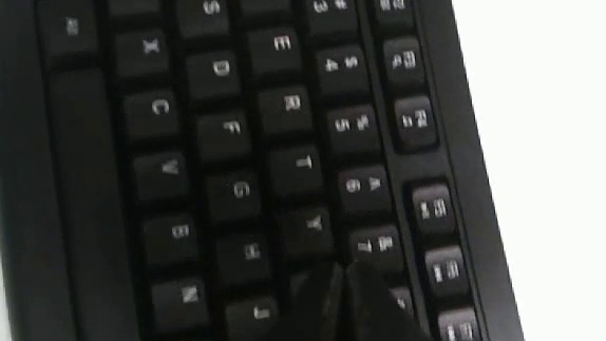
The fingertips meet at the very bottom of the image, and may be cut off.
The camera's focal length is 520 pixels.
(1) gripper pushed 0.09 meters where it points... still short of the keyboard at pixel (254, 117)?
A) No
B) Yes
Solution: A) No
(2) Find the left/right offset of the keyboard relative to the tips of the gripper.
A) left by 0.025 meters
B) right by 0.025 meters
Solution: A) left by 0.025 meters
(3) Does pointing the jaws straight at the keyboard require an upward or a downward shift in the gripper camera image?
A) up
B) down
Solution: A) up
